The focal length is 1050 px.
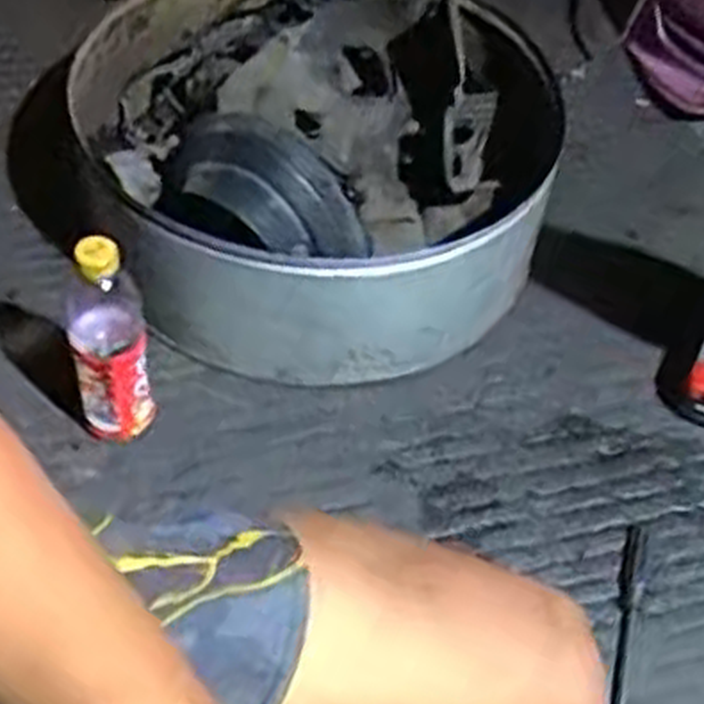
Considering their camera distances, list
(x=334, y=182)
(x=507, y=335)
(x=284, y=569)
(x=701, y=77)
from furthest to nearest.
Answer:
(x=701, y=77)
(x=507, y=335)
(x=334, y=182)
(x=284, y=569)

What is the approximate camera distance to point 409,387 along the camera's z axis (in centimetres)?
88.1

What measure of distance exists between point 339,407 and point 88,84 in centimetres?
44.8

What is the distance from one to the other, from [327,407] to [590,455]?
0.732 ft

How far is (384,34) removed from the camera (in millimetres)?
965

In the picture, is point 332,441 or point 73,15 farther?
point 73,15

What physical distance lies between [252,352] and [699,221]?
1.498 ft

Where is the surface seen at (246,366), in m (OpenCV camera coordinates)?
(-0.088, 0.012, 0.885)

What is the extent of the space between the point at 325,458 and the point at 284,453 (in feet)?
0.11

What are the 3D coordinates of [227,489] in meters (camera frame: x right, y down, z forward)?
(-0.101, 0.111, 0.855)

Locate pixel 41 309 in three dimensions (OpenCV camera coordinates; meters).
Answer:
(-0.259, -0.036, 0.882)

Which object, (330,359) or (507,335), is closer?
(330,359)

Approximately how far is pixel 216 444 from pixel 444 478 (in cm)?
18.9

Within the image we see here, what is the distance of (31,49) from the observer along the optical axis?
1298mm

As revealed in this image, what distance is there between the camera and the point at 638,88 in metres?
1.24

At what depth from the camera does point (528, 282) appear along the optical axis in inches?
39.91

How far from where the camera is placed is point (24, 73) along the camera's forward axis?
1.32 metres

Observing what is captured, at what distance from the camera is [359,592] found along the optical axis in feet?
1.77

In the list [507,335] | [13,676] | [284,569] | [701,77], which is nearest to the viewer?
[13,676]

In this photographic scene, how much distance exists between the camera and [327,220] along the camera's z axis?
78.7cm

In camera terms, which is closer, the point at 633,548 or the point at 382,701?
the point at 382,701

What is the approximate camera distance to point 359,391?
2.847 ft

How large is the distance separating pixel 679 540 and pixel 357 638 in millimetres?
399
